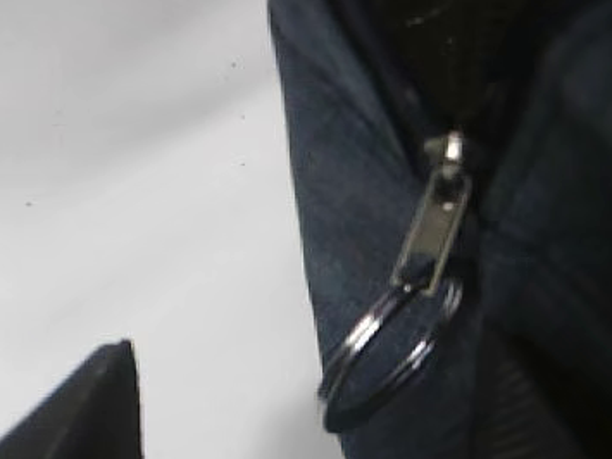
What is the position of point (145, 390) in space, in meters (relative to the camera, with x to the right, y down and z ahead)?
(-0.037, 0.038, 0.198)

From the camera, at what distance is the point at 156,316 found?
0.681ft

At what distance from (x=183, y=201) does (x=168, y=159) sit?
0.015 m

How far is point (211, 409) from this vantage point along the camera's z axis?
194mm

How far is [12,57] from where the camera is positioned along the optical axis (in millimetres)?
256

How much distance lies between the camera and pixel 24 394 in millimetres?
202

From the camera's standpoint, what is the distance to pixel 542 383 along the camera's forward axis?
0.331 ft

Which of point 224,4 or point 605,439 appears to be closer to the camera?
point 605,439

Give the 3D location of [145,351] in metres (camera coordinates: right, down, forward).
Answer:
(-0.038, 0.029, 0.203)

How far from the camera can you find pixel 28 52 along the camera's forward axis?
0.839 feet

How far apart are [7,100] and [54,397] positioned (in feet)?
0.553

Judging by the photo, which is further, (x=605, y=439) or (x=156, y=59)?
(x=156, y=59)

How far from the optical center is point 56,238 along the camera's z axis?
0.222 metres

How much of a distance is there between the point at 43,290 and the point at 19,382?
0.024 m

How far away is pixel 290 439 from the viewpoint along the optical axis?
0.618ft

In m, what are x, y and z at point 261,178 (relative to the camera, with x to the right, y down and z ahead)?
(-0.012, -0.014, 0.224)

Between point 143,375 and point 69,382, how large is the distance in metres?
0.098

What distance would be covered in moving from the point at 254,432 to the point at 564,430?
110 millimetres

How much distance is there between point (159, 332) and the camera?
20.5cm
